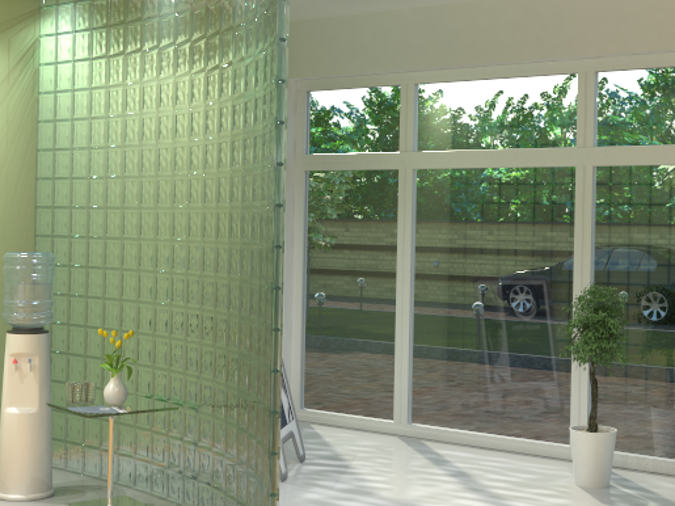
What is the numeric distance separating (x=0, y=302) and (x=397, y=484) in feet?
9.80

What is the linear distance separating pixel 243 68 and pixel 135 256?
1733mm

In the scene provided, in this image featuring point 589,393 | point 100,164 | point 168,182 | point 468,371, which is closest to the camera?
point 168,182

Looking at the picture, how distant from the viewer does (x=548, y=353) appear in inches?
345

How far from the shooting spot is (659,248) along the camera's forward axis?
26.8ft

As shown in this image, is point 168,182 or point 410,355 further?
point 410,355

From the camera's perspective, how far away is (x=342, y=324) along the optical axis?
1002cm

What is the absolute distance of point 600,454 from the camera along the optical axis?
765 cm

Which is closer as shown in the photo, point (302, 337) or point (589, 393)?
point (589, 393)

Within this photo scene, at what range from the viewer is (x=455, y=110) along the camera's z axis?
928 cm

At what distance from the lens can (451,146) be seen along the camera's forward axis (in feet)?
30.5

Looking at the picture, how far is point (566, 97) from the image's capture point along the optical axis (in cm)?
864

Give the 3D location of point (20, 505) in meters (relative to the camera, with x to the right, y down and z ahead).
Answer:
(-1.89, 1.51, 7.14)

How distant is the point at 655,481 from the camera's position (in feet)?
25.9

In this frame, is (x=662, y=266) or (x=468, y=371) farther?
(x=468, y=371)

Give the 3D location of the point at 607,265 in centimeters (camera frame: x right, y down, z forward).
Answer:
(199, 9, 844)

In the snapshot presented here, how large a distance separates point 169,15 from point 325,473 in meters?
3.25

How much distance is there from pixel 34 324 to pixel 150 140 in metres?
1.33

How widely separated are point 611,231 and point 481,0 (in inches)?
82.1

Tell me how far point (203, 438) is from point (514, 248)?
10.5ft

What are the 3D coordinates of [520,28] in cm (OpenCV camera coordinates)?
(140, -171, 874)

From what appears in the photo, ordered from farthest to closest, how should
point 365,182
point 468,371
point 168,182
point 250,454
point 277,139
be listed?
point 365,182 → point 468,371 → point 168,182 → point 250,454 → point 277,139

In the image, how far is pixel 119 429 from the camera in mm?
7688
